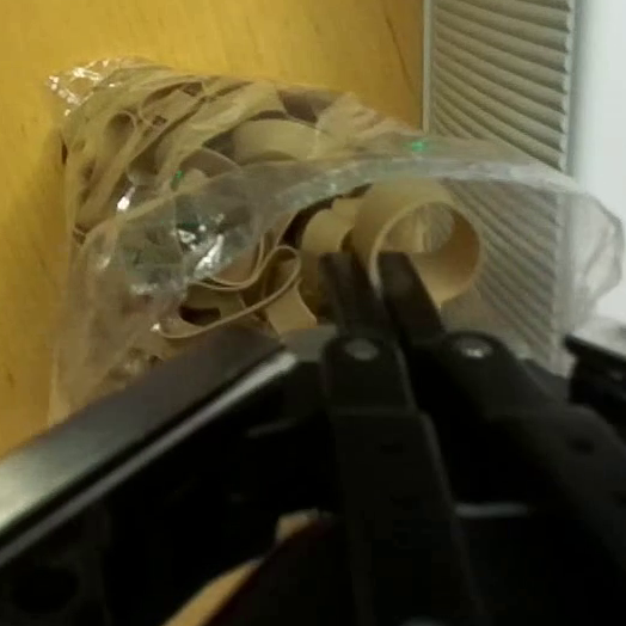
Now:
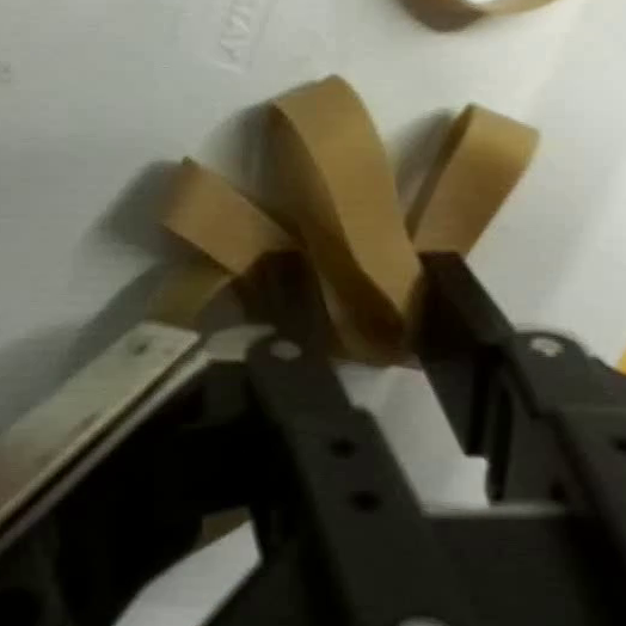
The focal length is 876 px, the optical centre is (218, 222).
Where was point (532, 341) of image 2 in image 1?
on the gripper
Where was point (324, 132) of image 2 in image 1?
out of view
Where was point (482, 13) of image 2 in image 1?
out of view
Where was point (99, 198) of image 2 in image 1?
out of view
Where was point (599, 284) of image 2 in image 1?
out of view
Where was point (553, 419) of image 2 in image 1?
on the gripper
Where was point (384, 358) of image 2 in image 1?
on the gripper
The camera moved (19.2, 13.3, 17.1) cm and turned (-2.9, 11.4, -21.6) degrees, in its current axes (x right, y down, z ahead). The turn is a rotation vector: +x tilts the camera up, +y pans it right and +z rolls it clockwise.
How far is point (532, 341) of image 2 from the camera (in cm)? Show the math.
Match in image 1: it moves with the camera, so can't triangulate
Depth by eye: about 13.0 cm
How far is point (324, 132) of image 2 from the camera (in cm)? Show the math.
Match in image 1: out of view, so can't triangulate
Depth by eye: about 15.5 cm
